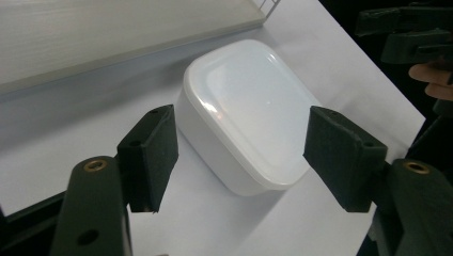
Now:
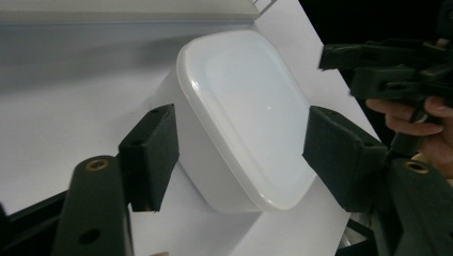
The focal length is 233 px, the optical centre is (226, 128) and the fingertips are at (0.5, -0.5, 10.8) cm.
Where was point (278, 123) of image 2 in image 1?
[280, 116]
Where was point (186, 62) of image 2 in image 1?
[190, 78]
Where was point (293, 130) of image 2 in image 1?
[296, 121]
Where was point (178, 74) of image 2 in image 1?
[185, 88]
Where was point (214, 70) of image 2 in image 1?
[214, 81]
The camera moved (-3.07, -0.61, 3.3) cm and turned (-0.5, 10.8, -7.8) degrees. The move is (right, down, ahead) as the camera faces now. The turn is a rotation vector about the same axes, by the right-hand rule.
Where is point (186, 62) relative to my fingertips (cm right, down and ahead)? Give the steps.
In image 1: (190, 78)
Lens distortion: small
Without the rotation = (190, 78) rotated by (0.5, -10.8, 7.8) degrees = (151, 66)
Shift in x = 151 - 186 = -35 px
Pixels from centre = 151 - 226 = -75 px
Depth = (focal length * move right - pixels from centre * move ahead) / shift = (233 * (-3.07) - (-75) * 3.3) / (-35) = (-715.31 - (-247.5)) / (-35) = -467.81 / (-35) = 13.4 cm
Right of the camera = (x - centre x) * depth / focal length = (186 - 226) * 13.4 / 233 = -2.3 cm
Down from the camera = (y - centre y) * depth / focal length = (62 - 128) * 13.4 / 233 = -3.8 cm
From the fingertips = (right, down, depth) - fingertips = (-2.3, -3.8, 13.4) - (0.5, -0.5, 10.8) = (-2.8, -3.3, 2.6) cm
Between the fingers? no
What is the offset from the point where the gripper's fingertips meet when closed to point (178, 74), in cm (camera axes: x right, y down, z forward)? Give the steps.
In image 1: (185, 88)
Lens distortion: small
Without the rotation = (185, 88) rotated by (0.5, -10.8, 7.8) degrees = (144, 75)
Shift in x = 144 - 178 = -34 px
Pixels from centre = 144 - 226 = -82 px
Depth = (focal length * move right - pixels from centre * move ahead) / shift = (233 * (-3.07) - (-82) * 3.3) / (-34) = (-715.31 - (-270.6)) / (-34) = -444.71 / (-34) = 13.1 cm
Right of the camera = (x - centre x) * depth / focal length = (178 - 226) * 13.1 / 233 = -2.7 cm
Down from the camera = (y - centre y) * depth / focal length = (74 - 128) * 13.1 / 233 = -3.0 cm
From the fingertips = (right, down, depth) - fingertips = (-2.7, -3.0, 13.1) - (0.5, -0.5, 10.8) = (-3.2, -2.5, 2.3) cm
Between the fingers? no
